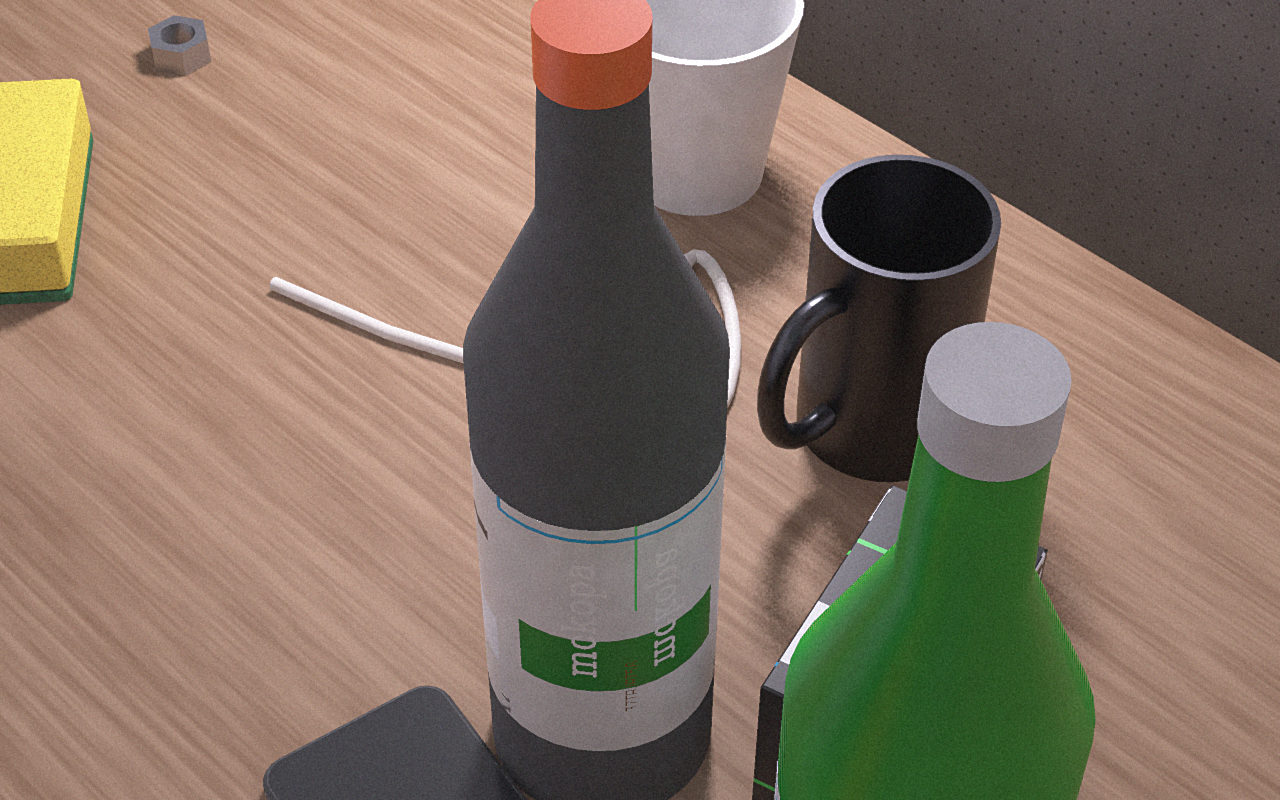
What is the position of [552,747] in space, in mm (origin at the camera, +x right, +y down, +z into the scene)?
(-28, 113, 693)

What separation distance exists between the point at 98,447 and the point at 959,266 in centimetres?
33.9

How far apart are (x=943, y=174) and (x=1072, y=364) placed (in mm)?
122

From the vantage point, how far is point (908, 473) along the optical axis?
0.819 meters

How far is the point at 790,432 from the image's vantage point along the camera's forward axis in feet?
2.586

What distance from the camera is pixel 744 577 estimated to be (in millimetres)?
789

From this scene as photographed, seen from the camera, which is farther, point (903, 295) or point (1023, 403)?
point (903, 295)

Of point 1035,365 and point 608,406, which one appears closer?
point 1035,365

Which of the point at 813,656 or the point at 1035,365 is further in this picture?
the point at 813,656

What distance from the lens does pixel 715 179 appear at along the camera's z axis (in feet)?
2.981

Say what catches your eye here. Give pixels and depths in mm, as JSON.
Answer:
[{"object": "nut", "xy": [179, 45], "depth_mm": 985}, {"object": "bottle", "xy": [597, 442], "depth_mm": 582}]

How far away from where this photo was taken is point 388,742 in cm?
72.9

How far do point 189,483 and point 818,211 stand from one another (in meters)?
0.262

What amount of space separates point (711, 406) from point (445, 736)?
7.66 inches

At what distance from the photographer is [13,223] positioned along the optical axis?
34.20 inches

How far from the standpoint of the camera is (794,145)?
95.9cm

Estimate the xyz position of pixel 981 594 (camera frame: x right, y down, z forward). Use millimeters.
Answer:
(75, 43, 471)

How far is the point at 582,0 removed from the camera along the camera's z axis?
0.530 m
